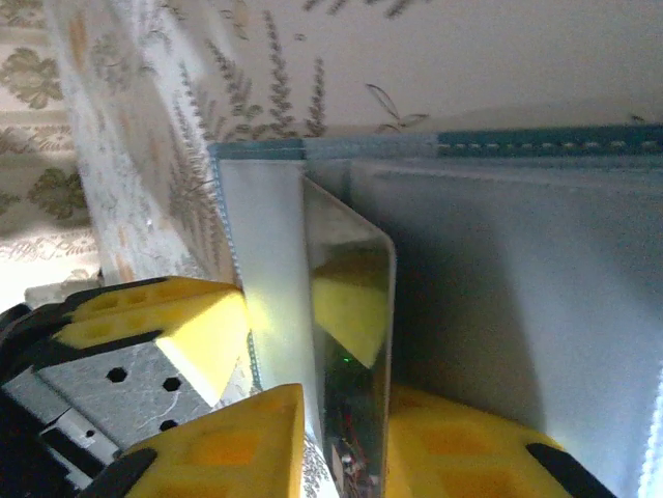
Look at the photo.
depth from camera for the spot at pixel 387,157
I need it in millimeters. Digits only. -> 89
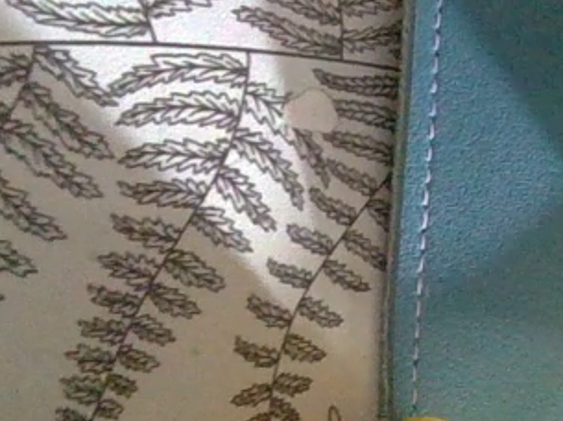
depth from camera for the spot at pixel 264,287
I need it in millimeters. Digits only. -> 91
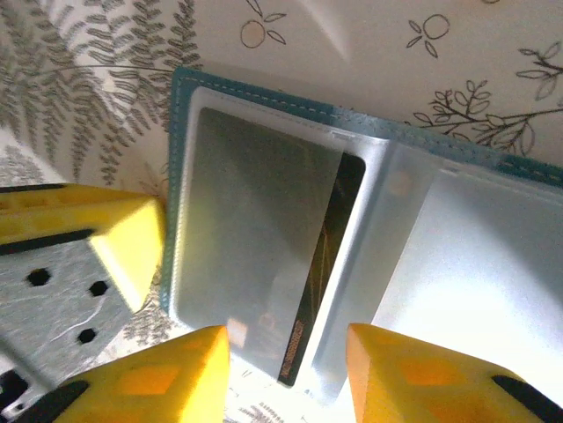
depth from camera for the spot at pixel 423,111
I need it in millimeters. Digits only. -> 90
